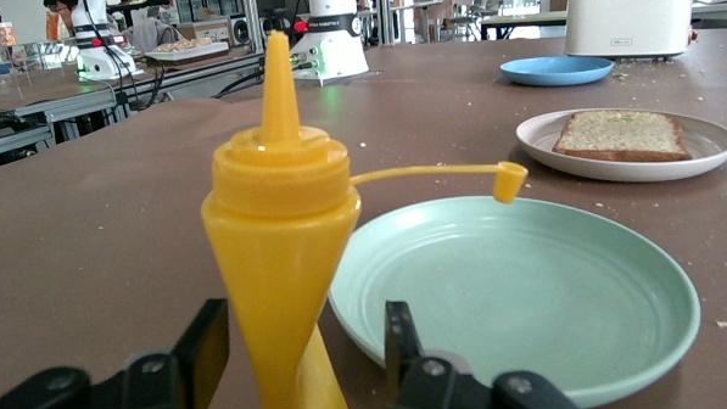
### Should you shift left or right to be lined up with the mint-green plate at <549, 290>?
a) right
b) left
a)

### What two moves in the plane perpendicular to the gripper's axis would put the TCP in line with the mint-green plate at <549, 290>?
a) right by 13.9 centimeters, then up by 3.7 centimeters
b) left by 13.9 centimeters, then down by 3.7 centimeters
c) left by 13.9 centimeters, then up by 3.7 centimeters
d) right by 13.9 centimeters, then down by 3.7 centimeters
d)

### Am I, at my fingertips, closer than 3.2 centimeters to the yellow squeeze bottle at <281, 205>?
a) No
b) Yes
a)

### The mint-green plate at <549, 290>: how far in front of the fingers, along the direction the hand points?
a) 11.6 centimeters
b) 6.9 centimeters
a)

